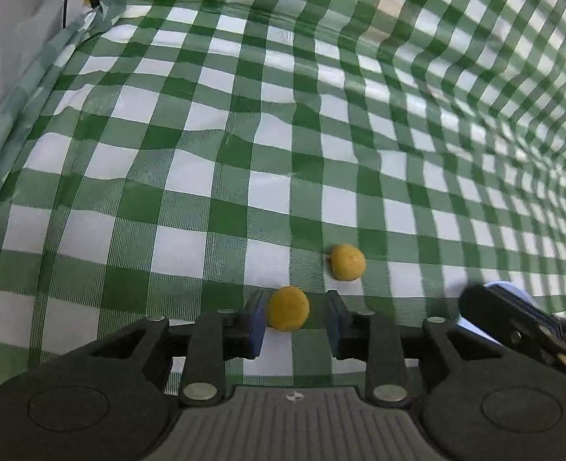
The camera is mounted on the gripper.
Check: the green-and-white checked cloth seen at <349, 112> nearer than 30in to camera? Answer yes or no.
yes
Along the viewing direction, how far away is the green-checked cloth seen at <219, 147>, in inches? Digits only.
9.5
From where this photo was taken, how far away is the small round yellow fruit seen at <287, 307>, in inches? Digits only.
7.6
